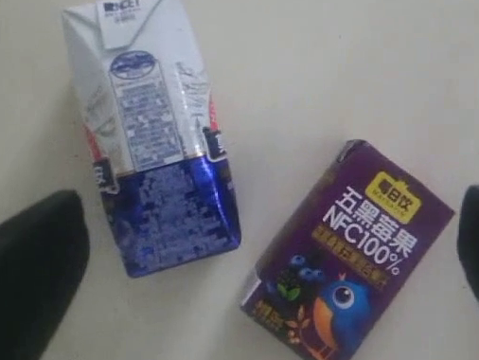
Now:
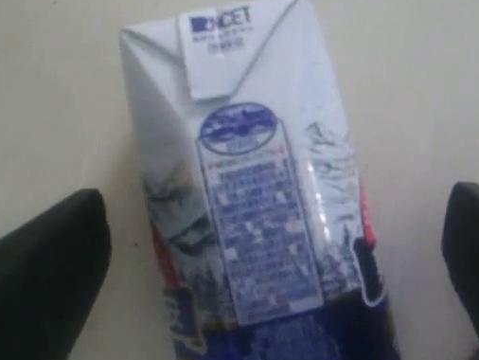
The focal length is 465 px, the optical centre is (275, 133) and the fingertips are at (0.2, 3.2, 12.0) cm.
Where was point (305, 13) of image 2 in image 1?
[172, 1]
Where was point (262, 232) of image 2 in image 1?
[148, 121]
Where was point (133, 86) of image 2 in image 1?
[70, 42]
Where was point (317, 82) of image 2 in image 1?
[180, 40]
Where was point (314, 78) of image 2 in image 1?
[178, 37]
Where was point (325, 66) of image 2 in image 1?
[187, 31]
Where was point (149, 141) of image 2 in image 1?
[81, 74]
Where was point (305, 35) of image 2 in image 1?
[172, 13]
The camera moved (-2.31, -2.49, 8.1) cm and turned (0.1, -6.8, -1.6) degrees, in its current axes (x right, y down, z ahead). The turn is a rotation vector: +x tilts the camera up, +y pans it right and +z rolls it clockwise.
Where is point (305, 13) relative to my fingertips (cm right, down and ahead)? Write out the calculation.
Same point in image 1: (172, 1)
Lens distortion: small
With the camera's turn undone = (172, 1) rotated by (-0.1, 6.8, 1.6) degrees = (232, 2)
Parallax in x = 232 - 305 = -73 px
Pixels from centre = 232 - 275 = -43 px
Depth = (focal length * move right - pixels from centre * move ahead) / parallax = (465 * (-2.31) - (-43) * 8.1) / (-73) = (-1074.15 - (-348.3)) / (-73) = -725.85 / (-73) = 9.9 cm
Right of the camera = (x - centre x) * depth / focal length = (305 - 275) * 9.9 / 465 = 0.6 cm
Down from the camera = (y - centre y) * depth / focal length = (13 - 133) * 9.9 / 465 = -2.6 cm
From the fingertips = (right, down, depth) - fingertips = (0.6, -2.6, 9.9) - (0.2, 3.2, 12.0) = (0.4, -5.8, -2.1) cm
If I closed now, would that point be between the fingertips? no
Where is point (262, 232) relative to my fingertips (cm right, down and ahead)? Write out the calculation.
Same point in image 1: (148, 121)
Lens distortion: small
With the camera's turn undone = (148, 121) rotated by (-0.1, 6.8, 1.6) degrees = (206, 119)
Parallax in y = 119 - 232 = -113 px
Pixels from centre = 119 - 133 = -14 px
Depth = (focal length * move down - pixels from centre * move ahead) / parallax = (465 * (-2.49) - (-14) * 8.1) / (-113) = (-1157.85 - (-113.4)) / (-113) = -1044.45 / (-113) = 9.2 cm
Right of the camera = (x - centre x) * depth / focal length = (262 - 275) * 9.2 / 465 = -0.3 cm
Down from the camera = (y - centre y) * depth / focal length = (232 - 133) * 9.2 / 465 = 2.0 cm
From the fingertips = (right, down, depth) - fingertips = (-0.3, 2.0, 9.2) - (0.2, 3.2, 12.0) = (-0.5, -1.2, -2.8) cm
If I closed now, would that point be between the fingertips? no
